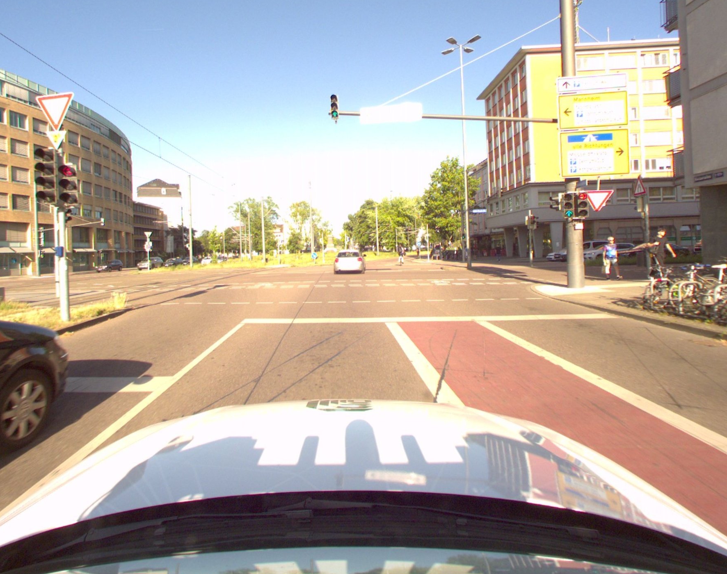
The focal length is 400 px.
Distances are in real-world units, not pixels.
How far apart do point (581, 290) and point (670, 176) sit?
642 centimetres

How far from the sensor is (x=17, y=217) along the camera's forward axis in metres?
46.6

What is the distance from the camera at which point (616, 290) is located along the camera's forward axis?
12.3m

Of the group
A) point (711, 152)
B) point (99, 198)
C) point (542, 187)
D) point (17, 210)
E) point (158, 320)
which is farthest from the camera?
point (99, 198)

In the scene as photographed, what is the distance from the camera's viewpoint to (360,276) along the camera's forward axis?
2072 cm

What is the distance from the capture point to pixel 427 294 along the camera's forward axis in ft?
42.4

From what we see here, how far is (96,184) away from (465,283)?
6638 centimetres

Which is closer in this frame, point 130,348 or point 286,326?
point 130,348

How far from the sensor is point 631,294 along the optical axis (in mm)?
11476

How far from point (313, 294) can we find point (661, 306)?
893 cm

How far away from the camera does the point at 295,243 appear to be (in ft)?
193

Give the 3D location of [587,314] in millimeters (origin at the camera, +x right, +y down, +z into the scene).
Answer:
(4800, 550, 9124)

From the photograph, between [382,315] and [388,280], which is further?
[388,280]

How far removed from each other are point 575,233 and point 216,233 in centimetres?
4459

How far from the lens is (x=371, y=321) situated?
8.39 metres

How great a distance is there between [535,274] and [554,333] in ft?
45.1

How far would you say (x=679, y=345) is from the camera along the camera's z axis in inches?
257

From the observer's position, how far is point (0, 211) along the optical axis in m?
44.7

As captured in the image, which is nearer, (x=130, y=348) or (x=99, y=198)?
(x=130, y=348)

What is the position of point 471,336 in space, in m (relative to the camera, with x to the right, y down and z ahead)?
(1.80, 0.81, 7.03)

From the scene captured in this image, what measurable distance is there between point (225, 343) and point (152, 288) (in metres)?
12.3

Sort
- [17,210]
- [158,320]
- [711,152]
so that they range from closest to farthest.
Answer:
[158,320], [711,152], [17,210]

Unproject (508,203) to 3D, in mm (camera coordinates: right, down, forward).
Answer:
(17629, -10251, 49897)
